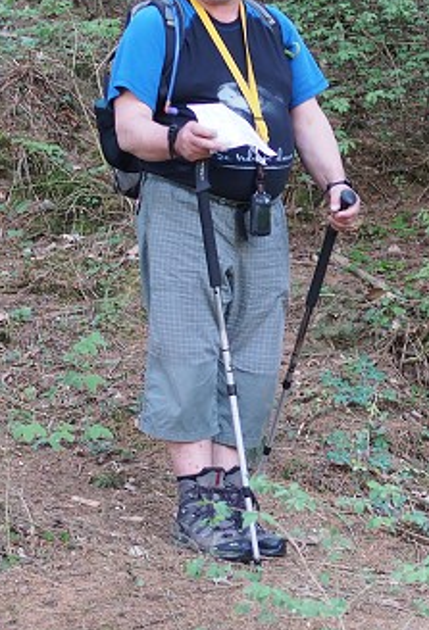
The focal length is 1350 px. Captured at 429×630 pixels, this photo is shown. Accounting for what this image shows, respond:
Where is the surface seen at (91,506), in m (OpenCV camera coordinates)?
(-0.48, 0.74, 5.26)

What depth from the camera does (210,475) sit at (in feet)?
15.8

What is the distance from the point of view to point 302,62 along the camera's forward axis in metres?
4.96

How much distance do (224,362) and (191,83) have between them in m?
0.99

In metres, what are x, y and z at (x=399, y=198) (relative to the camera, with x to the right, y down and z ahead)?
(1.15, -0.73, 8.37)

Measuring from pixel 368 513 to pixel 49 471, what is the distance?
1.32 m

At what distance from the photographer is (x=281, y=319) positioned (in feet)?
16.4

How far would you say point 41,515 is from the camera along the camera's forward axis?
497cm

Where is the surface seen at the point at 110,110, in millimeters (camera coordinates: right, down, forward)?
(-361, -712, 4670)

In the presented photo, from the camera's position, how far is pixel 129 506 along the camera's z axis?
536cm

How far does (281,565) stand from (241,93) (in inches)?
64.5

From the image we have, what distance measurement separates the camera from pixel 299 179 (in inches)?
322

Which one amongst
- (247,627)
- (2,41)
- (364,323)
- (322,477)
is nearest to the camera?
(247,627)

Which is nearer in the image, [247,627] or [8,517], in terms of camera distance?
[247,627]

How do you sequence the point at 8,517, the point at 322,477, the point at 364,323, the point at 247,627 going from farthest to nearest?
1. the point at 364,323
2. the point at 322,477
3. the point at 8,517
4. the point at 247,627

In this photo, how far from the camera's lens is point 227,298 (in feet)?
15.8

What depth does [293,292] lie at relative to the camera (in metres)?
7.39

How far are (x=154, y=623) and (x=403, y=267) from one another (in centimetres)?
390

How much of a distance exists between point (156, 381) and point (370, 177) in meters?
3.98

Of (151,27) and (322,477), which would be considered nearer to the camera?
(151,27)

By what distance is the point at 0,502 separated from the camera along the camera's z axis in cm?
492

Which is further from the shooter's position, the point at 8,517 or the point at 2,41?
the point at 2,41

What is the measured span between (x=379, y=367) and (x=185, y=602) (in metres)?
2.81
